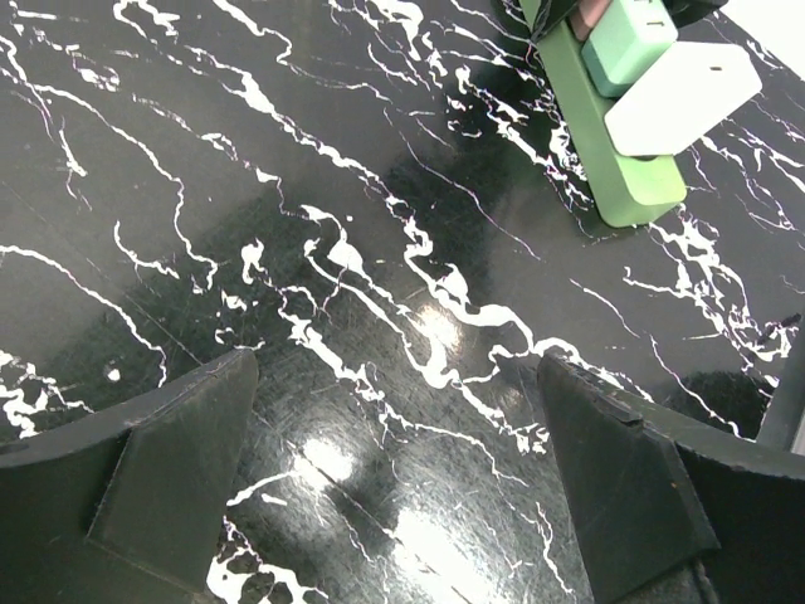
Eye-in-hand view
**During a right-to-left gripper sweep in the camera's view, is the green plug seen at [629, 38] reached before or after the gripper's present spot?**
before

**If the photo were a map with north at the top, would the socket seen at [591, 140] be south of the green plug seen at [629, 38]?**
yes

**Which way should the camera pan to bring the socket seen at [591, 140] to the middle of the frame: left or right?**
right

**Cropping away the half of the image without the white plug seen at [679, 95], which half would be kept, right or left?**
right

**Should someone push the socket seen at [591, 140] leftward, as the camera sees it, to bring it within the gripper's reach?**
yes

